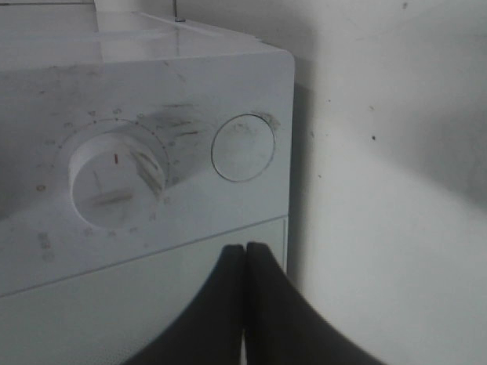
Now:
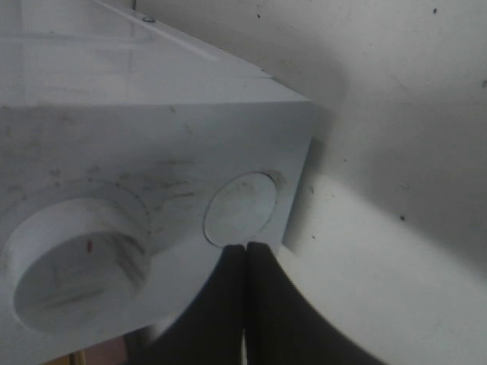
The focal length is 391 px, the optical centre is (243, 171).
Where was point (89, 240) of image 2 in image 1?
[115, 154]
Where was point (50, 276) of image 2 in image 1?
[93, 179]
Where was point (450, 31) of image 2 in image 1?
out of view
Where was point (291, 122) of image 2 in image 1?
[271, 70]
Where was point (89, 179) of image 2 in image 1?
[116, 119]
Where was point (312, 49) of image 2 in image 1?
[295, 16]
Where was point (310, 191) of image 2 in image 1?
[311, 136]
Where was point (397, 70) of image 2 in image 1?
[352, 13]
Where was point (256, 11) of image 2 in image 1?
out of view
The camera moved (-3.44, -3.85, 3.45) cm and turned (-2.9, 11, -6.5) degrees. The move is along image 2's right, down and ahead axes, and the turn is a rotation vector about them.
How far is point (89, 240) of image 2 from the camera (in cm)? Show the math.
Match in image 1: (115, 154)
Lens distortion: small
Without the rotation = (115, 154) rotated by (2.9, -11, 6.5) degrees = (29, 111)
Disparity in y = 111 - 240 = -129 px
Pixels from centre = 111 - 171 = -60 px
Depth = (focal length · move down - pixels from centre · move ahead) / disparity = (391 · (-3.85) - (-60) · 3.45) / (-129) = (-1505.35 - (-207)) / (-129) = -1298.35 / (-129) = 10.1 cm
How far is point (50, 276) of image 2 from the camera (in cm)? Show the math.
Match in image 1: (93, 179)
Lens distortion: small
Without the rotation = (93, 179) rotated by (2.9, -11, 6.5) degrees = (0, 136)
Disparity in y = 136 - 276 = -140 px
Pixels from centre = 136 - 171 = -35 px
Depth = (focal length · move down - pixels from centre · move ahead) / disparity = (391 · (-3.85) - (-35) · 3.45) / (-140) = (-1505.35 - (-120.75)) / (-140) = -1384.6 / (-140) = 9.9 cm
